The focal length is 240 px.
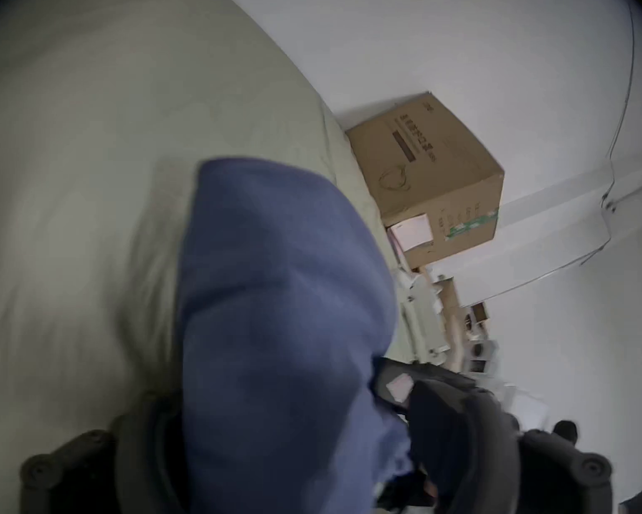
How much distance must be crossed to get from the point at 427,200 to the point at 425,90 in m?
0.678

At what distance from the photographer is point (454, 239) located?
3.214ft

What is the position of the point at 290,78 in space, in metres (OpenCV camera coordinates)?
(-0.069, -0.431, 0.470)

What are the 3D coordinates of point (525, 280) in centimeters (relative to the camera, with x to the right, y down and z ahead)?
(245.7, 20.0, 216.6)

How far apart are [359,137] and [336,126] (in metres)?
0.250

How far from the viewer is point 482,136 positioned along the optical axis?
3.779 feet

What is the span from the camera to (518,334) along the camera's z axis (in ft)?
6.830

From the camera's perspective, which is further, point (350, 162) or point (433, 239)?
point (433, 239)

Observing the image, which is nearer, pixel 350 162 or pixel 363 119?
pixel 350 162

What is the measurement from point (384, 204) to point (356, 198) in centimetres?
38.1

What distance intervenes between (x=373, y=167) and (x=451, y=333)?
833 mm

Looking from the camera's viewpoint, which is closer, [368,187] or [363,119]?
[368,187]

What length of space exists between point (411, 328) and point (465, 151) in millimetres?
690

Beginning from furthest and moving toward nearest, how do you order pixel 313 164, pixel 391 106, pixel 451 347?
pixel 391 106, pixel 451 347, pixel 313 164

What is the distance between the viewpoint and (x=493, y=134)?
112.4 centimetres

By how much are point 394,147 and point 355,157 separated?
177mm

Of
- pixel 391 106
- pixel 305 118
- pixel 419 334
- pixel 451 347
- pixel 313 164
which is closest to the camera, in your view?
pixel 313 164

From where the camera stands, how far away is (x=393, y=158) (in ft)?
2.940

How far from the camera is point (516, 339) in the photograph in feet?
6.816

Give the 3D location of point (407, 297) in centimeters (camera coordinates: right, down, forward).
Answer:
(27.3, 12.2, 70.6)

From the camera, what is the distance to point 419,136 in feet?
2.880

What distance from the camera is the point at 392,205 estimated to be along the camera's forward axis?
2.691 ft

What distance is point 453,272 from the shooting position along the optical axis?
8.640 feet
